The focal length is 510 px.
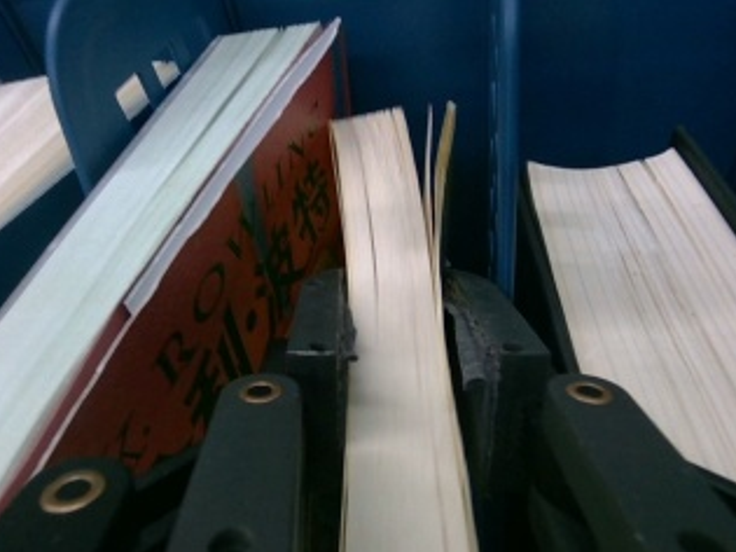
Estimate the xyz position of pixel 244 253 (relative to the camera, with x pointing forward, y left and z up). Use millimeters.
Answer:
(102, 25, 4)

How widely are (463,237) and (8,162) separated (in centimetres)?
15.4

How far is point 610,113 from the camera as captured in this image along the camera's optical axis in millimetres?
165

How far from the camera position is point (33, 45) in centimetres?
17.6

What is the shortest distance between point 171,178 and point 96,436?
0.162ft

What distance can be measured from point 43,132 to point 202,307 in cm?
7.6

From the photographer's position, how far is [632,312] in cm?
10.0

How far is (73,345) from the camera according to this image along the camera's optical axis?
0.220ft

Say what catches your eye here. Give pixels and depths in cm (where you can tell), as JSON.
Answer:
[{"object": "thin pale book", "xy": [398, 384]}, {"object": "red-covered book", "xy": [239, 302], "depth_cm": 10.2}]

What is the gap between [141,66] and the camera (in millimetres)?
117

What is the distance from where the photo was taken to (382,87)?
0.17 metres

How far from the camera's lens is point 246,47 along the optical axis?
0.14 m

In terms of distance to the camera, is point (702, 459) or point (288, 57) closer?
point (702, 459)

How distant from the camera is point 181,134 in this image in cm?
10.6

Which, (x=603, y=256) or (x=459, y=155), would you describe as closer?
(x=603, y=256)

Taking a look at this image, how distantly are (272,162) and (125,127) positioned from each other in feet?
0.11

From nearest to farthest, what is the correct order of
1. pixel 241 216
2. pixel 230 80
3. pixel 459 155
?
1. pixel 241 216
2. pixel 230 80
3. pixel 459 155

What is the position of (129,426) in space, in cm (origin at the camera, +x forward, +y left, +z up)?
(6.9, 3.3, -2.1)
